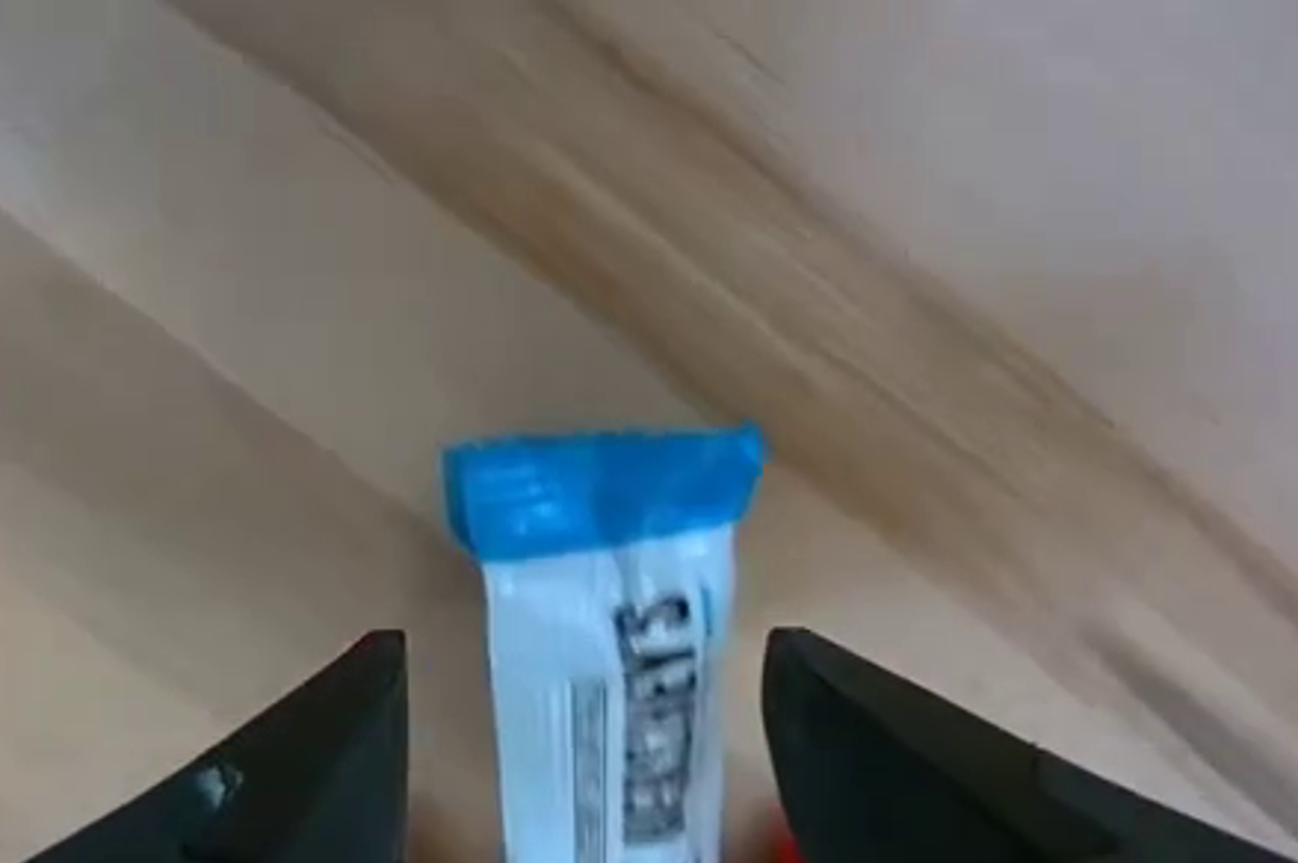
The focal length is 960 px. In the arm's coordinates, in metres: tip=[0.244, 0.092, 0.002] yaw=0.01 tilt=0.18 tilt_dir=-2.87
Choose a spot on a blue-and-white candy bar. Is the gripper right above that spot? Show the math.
Blue-and-white candy bar: pixel (607, 743)
Spot straight below the gripper: (615, 678)
Gap right in the picture ≈ 0.000 m
Gap up in the picture ≈ -0.001 m
Picture right, in the arm's axes = (cos(yaw), sin(yaw)) = (cos(0.01), sin(0.01)) = (1.000, 0.010)
Picture up, in the arm's axes = (-sin(yaw), cos(yaw)) = (-0.010, 1.000)
Move = gap right · picture right + gap up · picture up = 0.000 · (1.000, 0.010) + (-0.001) · (-0.010, 1.000) = (0.000, -0.001) m
Target = tip + move = (0.244, 0.092) + (0.000, -0.001) = (0.244, 0.091) m
Length of the move = √(0.000² + (-0.001)²) = 0.001 m
Lined up (within 0.02 m)? 0.001 < 0.02, so yes
